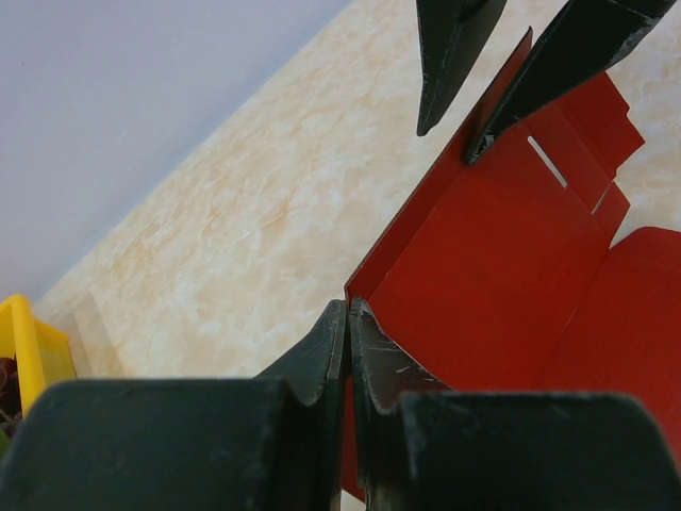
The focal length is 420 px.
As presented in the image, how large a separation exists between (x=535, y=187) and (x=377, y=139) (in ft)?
0.682

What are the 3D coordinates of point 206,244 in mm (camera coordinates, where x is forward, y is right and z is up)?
(415, -139, 12)

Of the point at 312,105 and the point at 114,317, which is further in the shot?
the point at 312,105

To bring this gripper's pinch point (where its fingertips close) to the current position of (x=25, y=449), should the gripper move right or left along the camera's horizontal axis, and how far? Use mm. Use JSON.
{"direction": "left", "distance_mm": 25}

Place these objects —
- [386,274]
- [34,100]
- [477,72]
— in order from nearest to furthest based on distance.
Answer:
[386,274] → [477,72] → [34,100]

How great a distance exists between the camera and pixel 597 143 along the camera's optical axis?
21.7 cm

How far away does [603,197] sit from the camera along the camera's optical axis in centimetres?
22.4

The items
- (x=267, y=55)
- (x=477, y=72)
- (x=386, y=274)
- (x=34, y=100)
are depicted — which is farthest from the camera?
(x=267, y=55)

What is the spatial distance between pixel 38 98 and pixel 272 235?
12.53 inches

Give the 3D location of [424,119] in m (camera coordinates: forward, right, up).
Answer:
(0.172, 0.032, 0.056)

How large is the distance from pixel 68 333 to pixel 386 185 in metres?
0.372

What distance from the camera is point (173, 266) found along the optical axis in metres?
0.420

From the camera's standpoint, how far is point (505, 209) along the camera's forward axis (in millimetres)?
190

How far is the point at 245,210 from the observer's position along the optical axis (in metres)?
0.418

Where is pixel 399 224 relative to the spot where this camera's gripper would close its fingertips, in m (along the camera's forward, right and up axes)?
(0.007, 0.019, 0.031)

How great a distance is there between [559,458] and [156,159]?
0.600 meters

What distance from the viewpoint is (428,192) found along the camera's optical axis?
0.164m

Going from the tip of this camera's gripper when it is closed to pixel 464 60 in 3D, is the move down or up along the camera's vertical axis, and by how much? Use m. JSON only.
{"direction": "up", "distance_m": 0.094}

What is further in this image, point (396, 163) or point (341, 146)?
point (341, 146)

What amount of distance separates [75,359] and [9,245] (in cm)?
18.8

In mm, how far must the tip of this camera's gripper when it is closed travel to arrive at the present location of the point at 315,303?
157

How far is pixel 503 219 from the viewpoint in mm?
189

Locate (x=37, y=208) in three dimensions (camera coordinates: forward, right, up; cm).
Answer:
(48.8, -36.6, 5.7)

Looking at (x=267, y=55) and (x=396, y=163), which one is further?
(x=267, y=55)

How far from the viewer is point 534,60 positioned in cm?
12.8

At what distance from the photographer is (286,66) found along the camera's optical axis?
1.910ft

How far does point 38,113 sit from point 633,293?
22.44 inches
